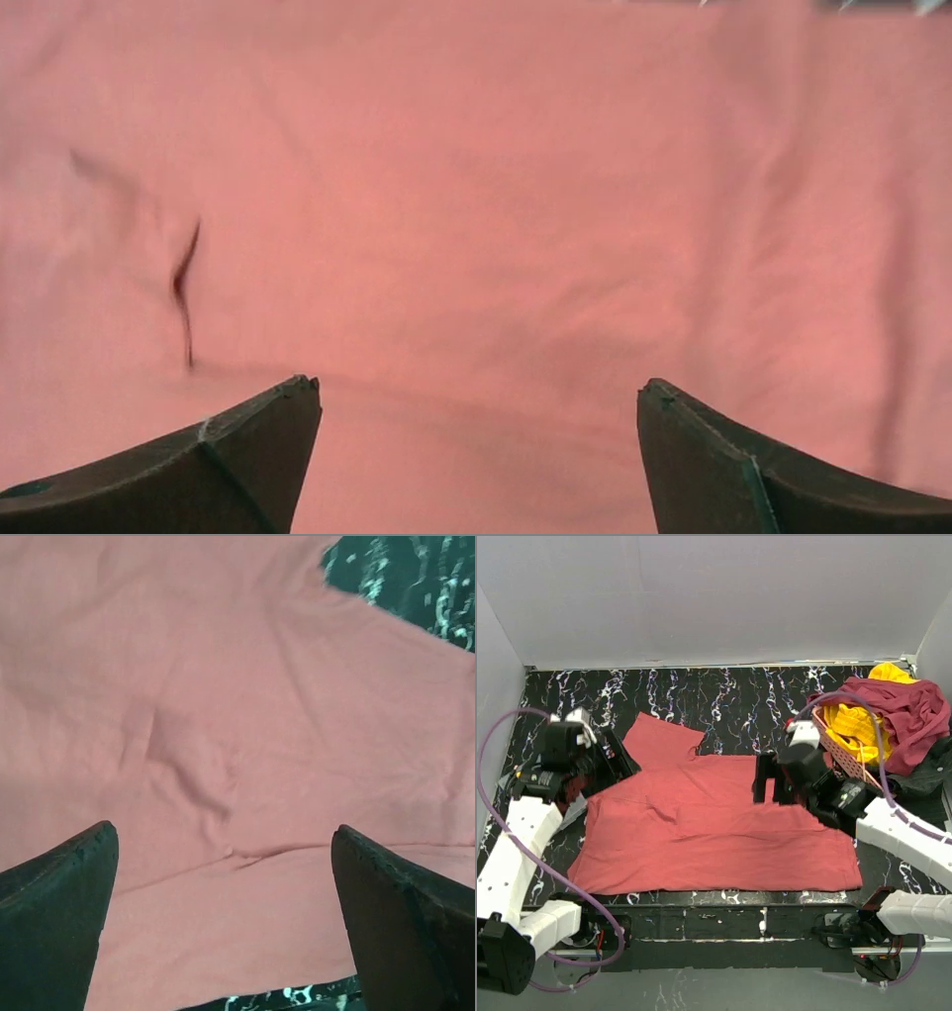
Fingertips to the cloth at (498,226), what's the distance?
A) 18 millimeters B) 76 millimeters C) 154 millimeters D) 37 millimeters
Answer: C
